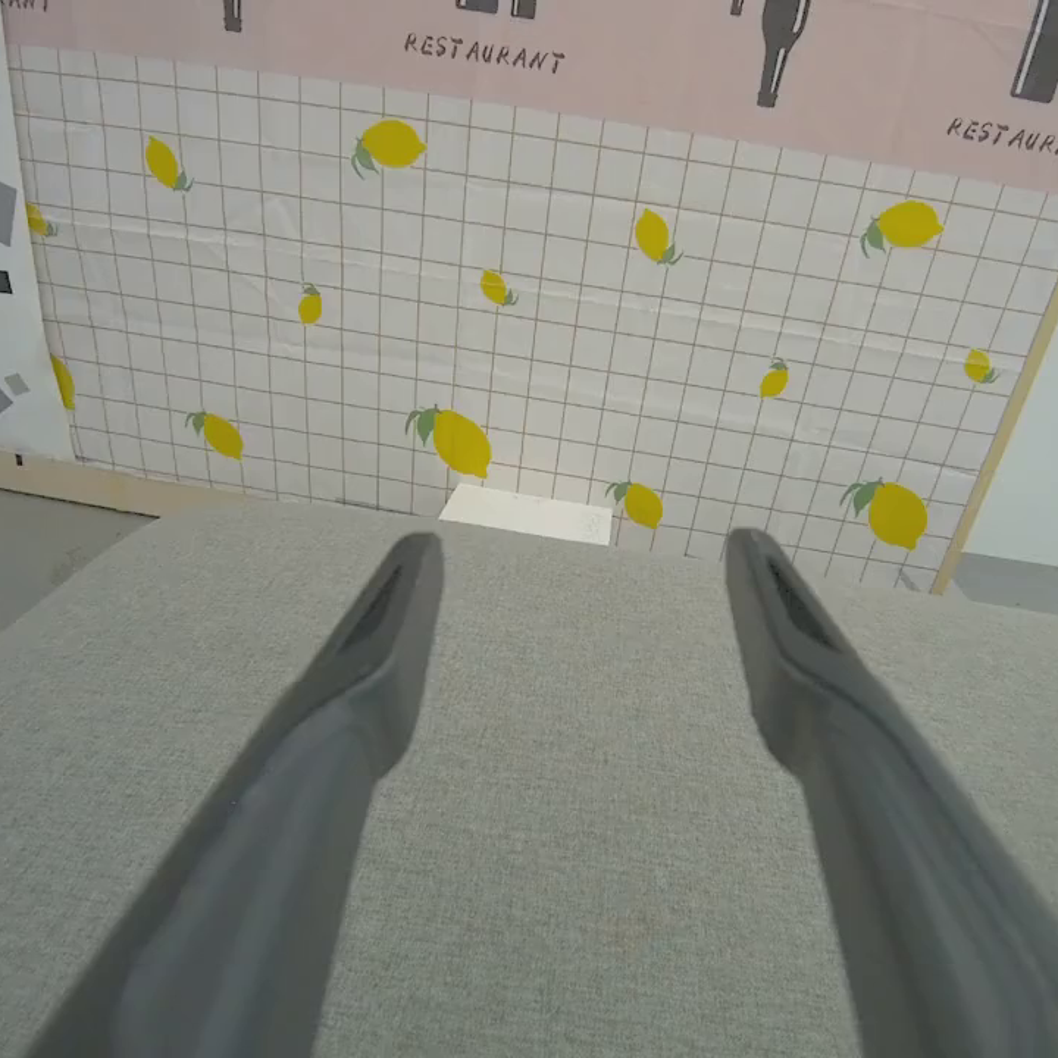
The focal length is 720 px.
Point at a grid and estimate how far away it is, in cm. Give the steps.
Location: (606, 372)
Edge pixels: (37, 252), (1012, 389)
Size in the image = sqrt((1012 - 37)^2 + (389 - 252)^2) = 985 px
Physical size: about 125.8 cm
Depth = focal length * physical size / size in the image = 720 * 125.8 / 985 = 92.0 cm
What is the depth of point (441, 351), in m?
0.930
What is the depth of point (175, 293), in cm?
93.0
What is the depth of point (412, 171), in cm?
83.4
